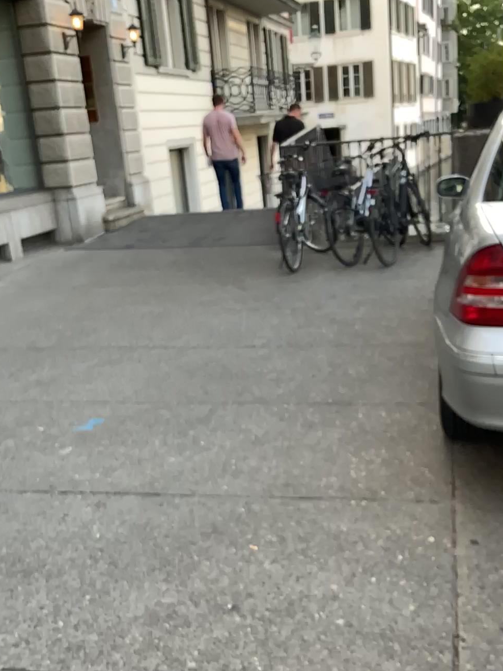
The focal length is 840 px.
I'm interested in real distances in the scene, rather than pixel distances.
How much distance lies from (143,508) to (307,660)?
1.17 metres

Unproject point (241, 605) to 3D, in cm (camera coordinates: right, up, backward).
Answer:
(-3, -82, -250)

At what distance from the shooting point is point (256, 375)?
15.6 feet

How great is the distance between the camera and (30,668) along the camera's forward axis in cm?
227

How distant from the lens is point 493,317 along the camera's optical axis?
2.77 metres

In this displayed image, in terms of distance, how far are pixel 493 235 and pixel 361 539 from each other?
1.11 m

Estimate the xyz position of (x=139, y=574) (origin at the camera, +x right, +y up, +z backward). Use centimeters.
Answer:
(-37, -78, -272)

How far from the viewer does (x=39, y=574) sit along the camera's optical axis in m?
2.77

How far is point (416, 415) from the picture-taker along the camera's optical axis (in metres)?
4.00

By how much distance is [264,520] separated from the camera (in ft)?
10.0

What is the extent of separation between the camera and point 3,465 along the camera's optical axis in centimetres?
374

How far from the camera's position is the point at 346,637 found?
7.54 ft

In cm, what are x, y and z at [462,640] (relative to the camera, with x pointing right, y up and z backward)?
(58, -84, -224)

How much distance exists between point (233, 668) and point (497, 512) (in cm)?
123

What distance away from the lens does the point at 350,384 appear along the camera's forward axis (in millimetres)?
4502
